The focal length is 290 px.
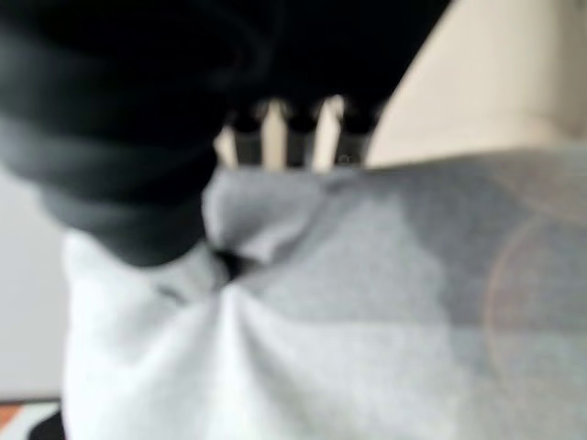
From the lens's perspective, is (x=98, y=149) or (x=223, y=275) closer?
(x=98, y=149)

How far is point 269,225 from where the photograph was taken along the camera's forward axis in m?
0.103

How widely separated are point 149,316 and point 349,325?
69 mm

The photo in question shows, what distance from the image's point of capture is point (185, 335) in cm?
9.9

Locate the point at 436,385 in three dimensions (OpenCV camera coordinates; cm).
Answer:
(4.5, 4.4, 8.3)

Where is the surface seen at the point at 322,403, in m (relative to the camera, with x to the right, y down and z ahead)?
(0.013, 0.051, 0.088)

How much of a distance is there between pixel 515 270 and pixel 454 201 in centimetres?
2.7

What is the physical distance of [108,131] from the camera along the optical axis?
45 millimetres

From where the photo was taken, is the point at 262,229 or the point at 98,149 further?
the point at 262,229

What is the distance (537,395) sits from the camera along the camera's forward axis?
0.079m

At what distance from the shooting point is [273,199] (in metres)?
0.105

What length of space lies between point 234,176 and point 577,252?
0.111 m

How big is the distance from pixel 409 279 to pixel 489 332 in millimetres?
26

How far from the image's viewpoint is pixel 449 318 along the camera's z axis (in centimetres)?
8.7

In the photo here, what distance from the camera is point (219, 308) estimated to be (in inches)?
3.93

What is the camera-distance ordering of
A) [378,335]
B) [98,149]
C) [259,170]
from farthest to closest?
1. [259,170]
2. [378,335]
3. [98,149]

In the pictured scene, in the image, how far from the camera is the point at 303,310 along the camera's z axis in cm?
9.4

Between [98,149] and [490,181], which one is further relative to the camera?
[490,181]

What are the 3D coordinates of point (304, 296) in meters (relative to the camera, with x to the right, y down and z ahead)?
(0.008, 0.021, 0.095)

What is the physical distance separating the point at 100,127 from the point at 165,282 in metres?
0.056

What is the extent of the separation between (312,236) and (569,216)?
78 millimetres

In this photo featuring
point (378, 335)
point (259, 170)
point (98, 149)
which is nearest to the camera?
point (98, 149)

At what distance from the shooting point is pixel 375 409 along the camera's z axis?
8.5 centimetres
